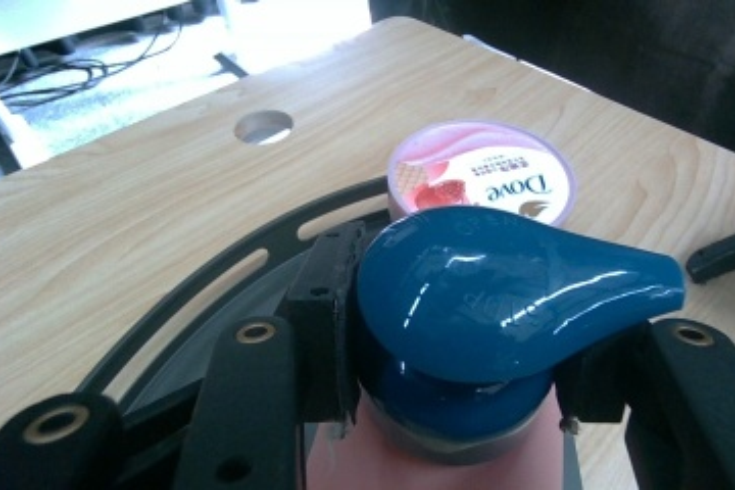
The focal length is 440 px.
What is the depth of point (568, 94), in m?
0.414
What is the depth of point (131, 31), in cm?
177.8
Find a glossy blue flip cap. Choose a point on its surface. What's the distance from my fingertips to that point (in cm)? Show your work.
Where the fingertips would meet: at (444, 274), depth: about 11.4 cm
Glossy blue flip cap: at (495, 290), depth: about 7.6 cm
Ahead = object depth - fingertip depth = 7.6 - 11.4 = -3.8 cm
Right of the fingertips: about 0.5 cm
Down from the fingertips: about 0.0 cm
Total distance = sqrt(ahead^2 + right^2 + down^2) = sqrt((-3.8)^2 + 0.5^2 + 0.0^2) = 3.8 cm
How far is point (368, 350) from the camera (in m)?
0.085
